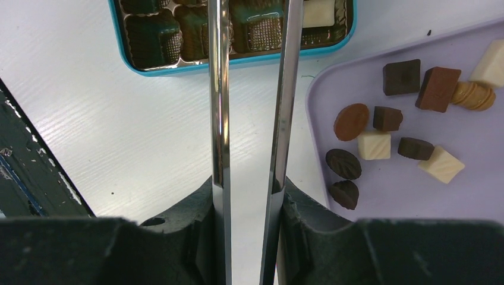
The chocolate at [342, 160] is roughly 23 millimetres across.
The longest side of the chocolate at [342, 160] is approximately 37 millimetres.
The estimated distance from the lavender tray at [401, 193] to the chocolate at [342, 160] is 74 millimetres.
